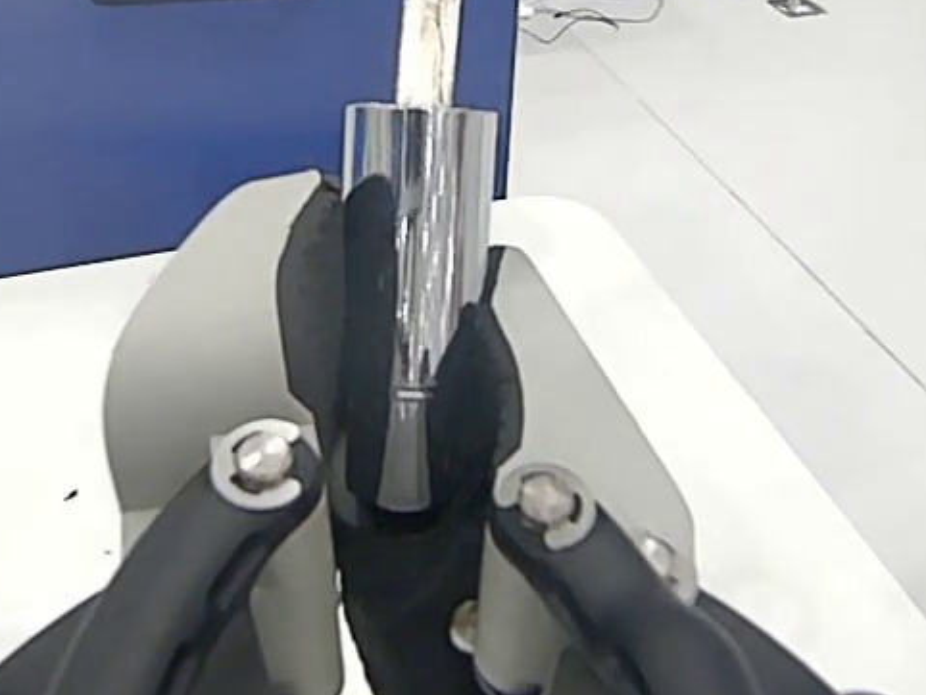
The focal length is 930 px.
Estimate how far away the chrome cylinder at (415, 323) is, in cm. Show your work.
Physical size ≈ 5.0 cm
Endpoints: (410, 510), (422, 109)
Size in pixels = √((422 − 410)² + (510 − 109)²) = 401 px
Depth = focal length × physical size ÷ size in pixels = 930 × 5.0 ÷ 401 = 11.6 cm
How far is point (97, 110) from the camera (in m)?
0.609
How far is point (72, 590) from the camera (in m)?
0.409
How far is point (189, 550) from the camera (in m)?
0.082
